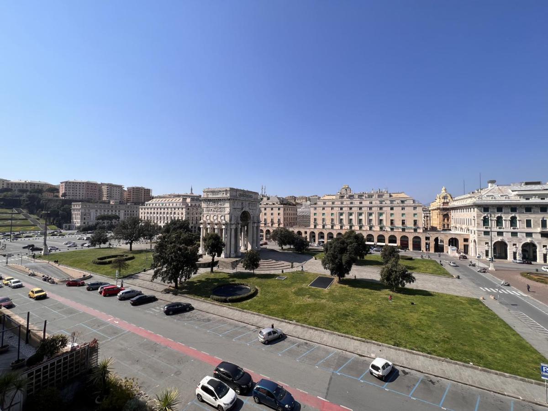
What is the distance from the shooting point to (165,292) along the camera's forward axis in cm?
3859

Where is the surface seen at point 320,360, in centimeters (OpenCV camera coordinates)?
(395, 1326, 2069)

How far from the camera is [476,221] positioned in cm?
6881

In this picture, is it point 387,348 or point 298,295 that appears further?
point 298,295

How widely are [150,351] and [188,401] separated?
7903mm

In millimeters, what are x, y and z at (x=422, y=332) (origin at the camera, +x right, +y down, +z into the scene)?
(15635, 13329, 25516)

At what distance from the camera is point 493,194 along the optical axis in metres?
68.6

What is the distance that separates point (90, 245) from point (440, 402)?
9362cm

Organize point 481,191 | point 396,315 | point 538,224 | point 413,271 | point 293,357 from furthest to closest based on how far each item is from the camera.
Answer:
point 481,191 → point 538,224 → point 413,271 → point 396,315 → point 293,357

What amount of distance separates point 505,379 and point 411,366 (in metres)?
6.43

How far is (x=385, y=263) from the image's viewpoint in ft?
171

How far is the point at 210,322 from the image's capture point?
28.4m

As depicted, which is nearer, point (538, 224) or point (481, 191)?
point (538, 224)

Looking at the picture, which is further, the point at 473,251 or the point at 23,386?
the point at 473,251

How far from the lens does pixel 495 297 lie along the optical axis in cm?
3744

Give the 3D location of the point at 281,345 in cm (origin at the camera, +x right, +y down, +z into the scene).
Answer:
(77, 1347, 2342)

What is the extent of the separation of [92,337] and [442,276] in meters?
57.6

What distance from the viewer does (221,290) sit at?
39875 mm

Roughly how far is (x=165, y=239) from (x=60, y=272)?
26828mm

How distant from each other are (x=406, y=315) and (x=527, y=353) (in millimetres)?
10289

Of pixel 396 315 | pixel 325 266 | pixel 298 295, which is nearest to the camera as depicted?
pixel 396 315

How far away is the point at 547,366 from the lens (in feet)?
51.1

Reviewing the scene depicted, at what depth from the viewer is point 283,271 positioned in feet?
173
